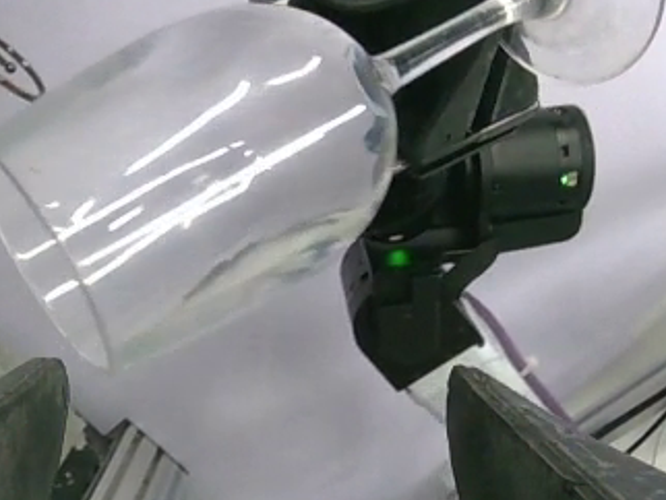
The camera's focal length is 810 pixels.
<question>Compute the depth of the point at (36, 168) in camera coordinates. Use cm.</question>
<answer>Roughly 14.7 centimetres.</answer>
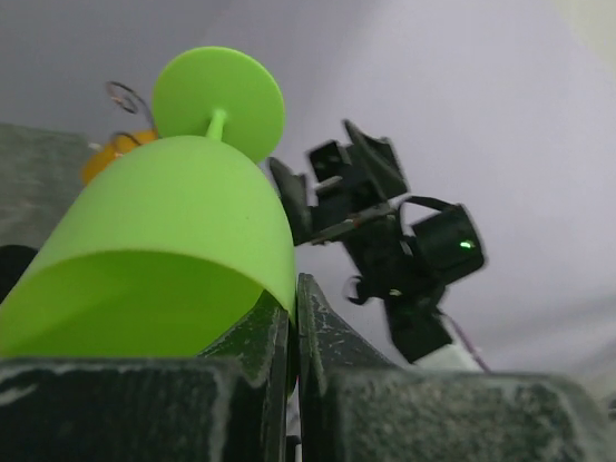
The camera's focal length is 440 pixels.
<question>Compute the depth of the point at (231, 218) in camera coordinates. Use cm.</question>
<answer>Roughly 11.3 centimetres.</answer>
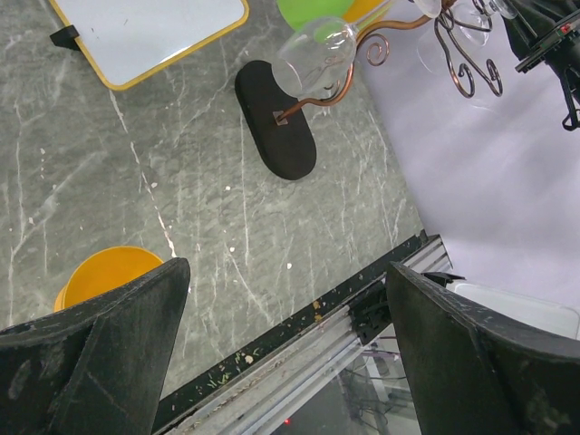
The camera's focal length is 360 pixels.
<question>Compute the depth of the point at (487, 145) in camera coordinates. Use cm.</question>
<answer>Roughly 74.6 centimetres.</answer>
